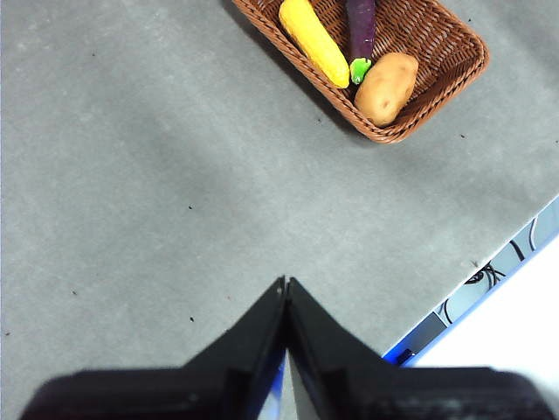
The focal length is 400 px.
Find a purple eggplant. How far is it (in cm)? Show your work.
Pixel: (365, 17)
Opposite edges: (350, 42), (373, 42)
Size in pixels = 373 − 350 = 23 px
True size ≈ 2.8 cm
Depth = focal length × true size / size in pixels = 400 × 2.8 / 23 = 48.7 cm
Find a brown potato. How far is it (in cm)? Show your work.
Pixel: (385, 91)
Opposite edges: (366, 116), (409, 55)
Size in pixels = √((409 − 366)² + (116 − 55)²) = 75 px
True size ≈ 8.9 cm
Depth = focal length × true size / size in pixels = 400 × 8.9 / 75 = 47.5 cm
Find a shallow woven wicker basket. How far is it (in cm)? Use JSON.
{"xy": [417, 28], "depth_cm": 51.0}
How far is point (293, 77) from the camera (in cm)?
51.4
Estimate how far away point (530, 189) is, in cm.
48.9
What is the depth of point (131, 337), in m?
0.406
